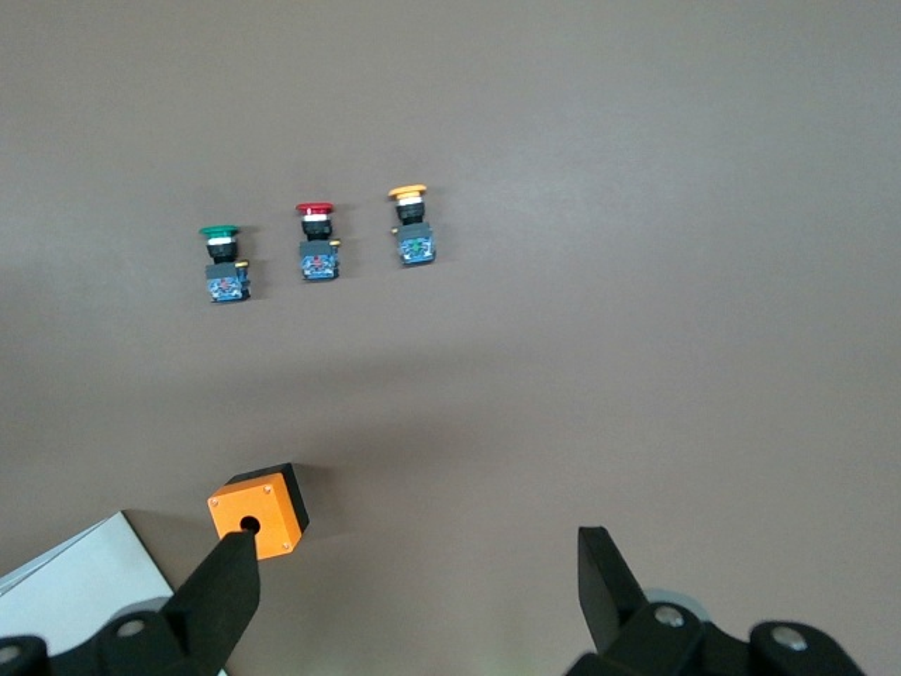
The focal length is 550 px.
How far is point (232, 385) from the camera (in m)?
0.611
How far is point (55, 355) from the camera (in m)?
0.611
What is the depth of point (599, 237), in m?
0.577
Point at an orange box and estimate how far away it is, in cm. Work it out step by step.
Pixel: (261, 500)
Opposite edges: (217, 529), (301, 501)
Span in the image = √((301 − 217)² + (529 − 501)²) = 89 px
Physical span ≈ 9.0 cm
Distance from the camera = focal length × physical span ÷ span in the image = 550 × 9.0 ÷ 89 = 55.6 cm
